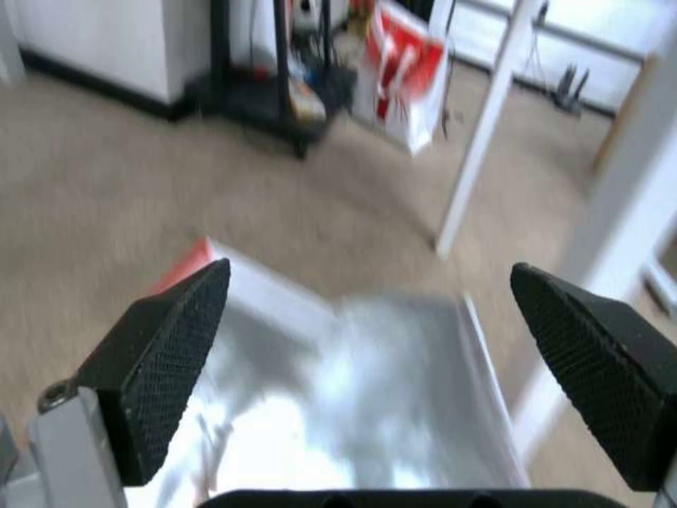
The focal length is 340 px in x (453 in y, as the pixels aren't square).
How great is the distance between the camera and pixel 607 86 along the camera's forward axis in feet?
7.84

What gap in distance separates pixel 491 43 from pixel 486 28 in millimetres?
88

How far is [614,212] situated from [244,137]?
37.20 inches

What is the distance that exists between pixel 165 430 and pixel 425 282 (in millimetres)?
717

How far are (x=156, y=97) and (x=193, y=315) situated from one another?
40.61 inches

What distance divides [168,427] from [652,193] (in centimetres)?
25.4

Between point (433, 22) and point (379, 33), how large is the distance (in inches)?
62.31

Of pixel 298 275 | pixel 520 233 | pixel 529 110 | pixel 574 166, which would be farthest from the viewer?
pixel 529 110

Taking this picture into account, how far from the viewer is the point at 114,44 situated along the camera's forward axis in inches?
35.35

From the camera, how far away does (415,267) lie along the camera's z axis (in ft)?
2.56

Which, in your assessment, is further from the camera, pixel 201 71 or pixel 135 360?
pixel 201 71

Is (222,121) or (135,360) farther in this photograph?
(222,121)

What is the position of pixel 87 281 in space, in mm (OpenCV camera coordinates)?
(-413, 28, 560)

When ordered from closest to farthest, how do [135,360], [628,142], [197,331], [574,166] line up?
[135,360] → [197,331] → [628,142] → [574,166]

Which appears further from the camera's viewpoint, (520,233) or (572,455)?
(520,233)

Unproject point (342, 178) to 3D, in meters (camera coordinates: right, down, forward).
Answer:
(0.012, -0.173, 0.982)

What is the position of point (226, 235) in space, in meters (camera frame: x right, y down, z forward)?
(-0.234, -0.036, 0.712)

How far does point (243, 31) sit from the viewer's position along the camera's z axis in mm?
1005

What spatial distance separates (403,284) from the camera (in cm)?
73.0

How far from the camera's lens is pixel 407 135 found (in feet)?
3.90

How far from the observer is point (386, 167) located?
1.09 m

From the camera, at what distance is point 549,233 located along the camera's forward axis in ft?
3.45

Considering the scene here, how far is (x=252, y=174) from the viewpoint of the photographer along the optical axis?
885mm
